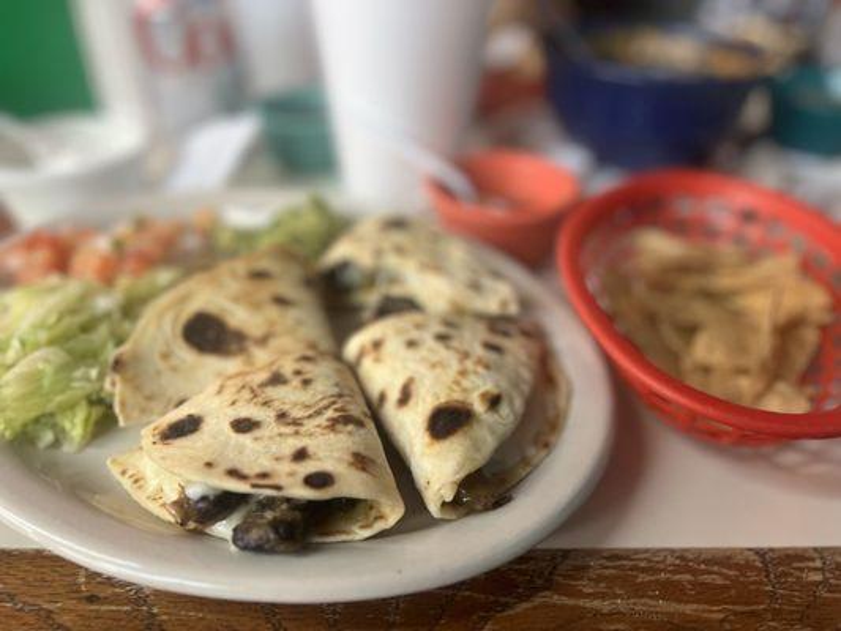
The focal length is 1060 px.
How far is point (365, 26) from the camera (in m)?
0.631
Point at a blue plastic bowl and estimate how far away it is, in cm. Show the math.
Location: (641, 104)
Edge pixels: (548, 85), (734, 123)
Span in the image = √((734 - 548)² + (123 - 85)²) = 190 px
True span ≈ 12.2 cm
Depth = focal length × true span / span in the image = 1060 × 12.2 / 190 = 68.1 cm
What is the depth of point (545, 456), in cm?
47.8
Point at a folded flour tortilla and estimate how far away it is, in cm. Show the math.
Location: (267, 459)
Edge pixels: (109, 462), (384, 456)
Span in the image = √((384 - 109)² + (462 - 456)²) = 275 px
True span ≈ 11.7 cm
Depth = focal length × true span / span in the image = 1060 × 11.7 / 275 = 45.1 cm
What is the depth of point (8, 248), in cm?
56.9
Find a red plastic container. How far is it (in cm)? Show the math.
Location: (523, 197)
Edge pixels: (429, 196), (570, 205)
Span in the image = √((570 - 429)² + (205 - 196)²) = 141 px
True span ≈ 8.6 cm
Depth = focal length × true span / span in the image = 1060 × 8.6 / 141 = 64.7 cm
